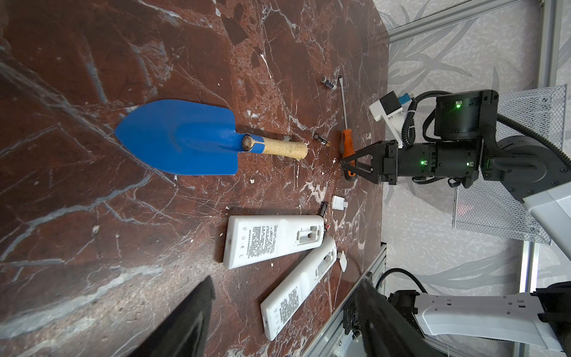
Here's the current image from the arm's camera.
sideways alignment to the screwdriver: 5.4 in right.
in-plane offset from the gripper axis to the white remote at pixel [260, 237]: 1.0 in left, 2.7 in down.
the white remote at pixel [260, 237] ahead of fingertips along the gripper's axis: 4.5 in.
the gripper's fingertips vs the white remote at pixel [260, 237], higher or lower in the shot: Lower.
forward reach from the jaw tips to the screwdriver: 13.8 in.
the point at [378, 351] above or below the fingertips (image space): Below.
